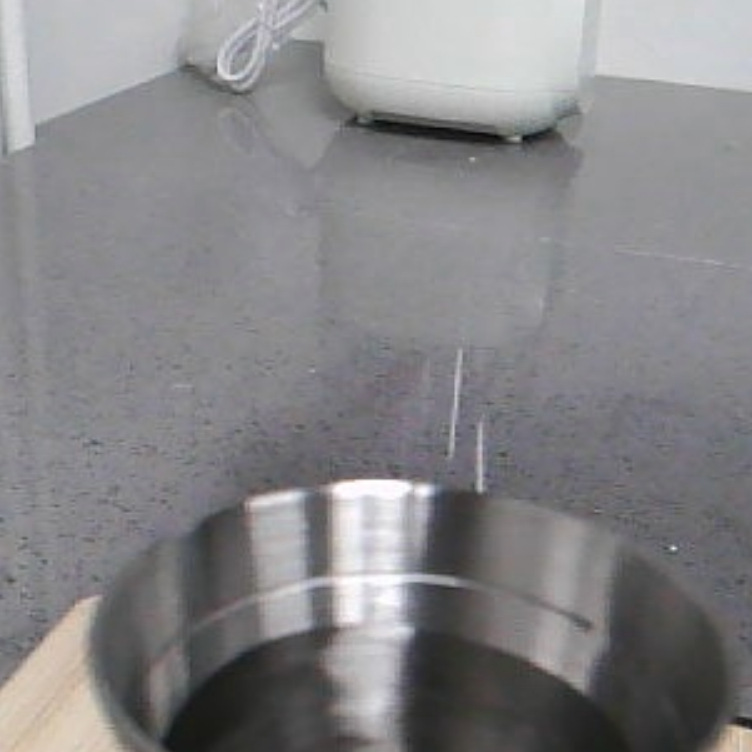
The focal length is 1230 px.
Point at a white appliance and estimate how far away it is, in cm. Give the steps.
Pixel: (463, 18)
Edges: (328, 28), (595, 28)
Span in the image = 595 - 328 = 267 px
Physical span ~ 20.7 cm
Depth = focal length * physical span / span in the image = 1230 * 20.7 / 267 = 95.4 cm
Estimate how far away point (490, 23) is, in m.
0.91
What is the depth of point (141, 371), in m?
0.54
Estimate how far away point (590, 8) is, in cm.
95.6
